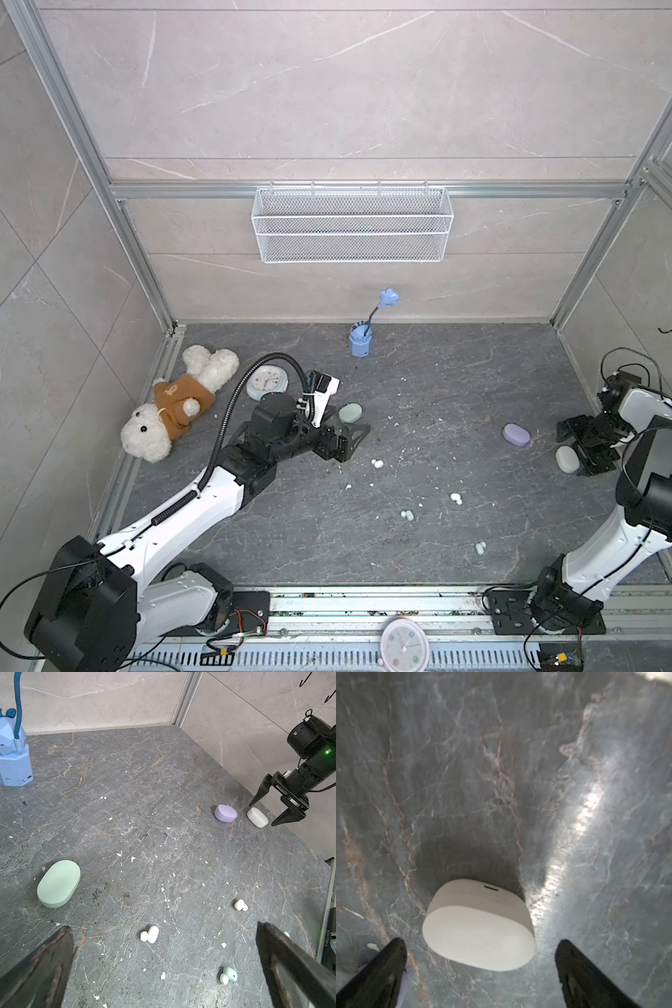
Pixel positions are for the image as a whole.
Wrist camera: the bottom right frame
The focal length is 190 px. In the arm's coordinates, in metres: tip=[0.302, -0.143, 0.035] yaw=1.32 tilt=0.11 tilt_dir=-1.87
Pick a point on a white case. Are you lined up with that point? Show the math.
White case: at (478, 927)
Where the gripper would land: (480, 945)
Gap right in the image ≈ -0.002 m
Gap up in the image ≈ 0.011 m
Image right, in the arm's axes = (cos(yaw), sin(yaw)) = (cos(1.32), sin(1.32)) = (0.248, 0.969)
Image up, in the arm's axes = (-sin(yaw), cos(yaw)) = (-0.969, 0.248)
Move = gap right × image right + gap up × image up = -0.002 × (0.248, 0.969) + 0.011 × (-0.969, 0.248) = (-0.011, 0.001) m
Target = tip + move = (0.302, -0.143) + (-0.011, 0.001) = (0.291, -0.142) m
Distance to move = √((-0.011)² + 0.001²) = 0.011 m
Lined up (within 0.02 m)? 0.011 < 0.02, so yes
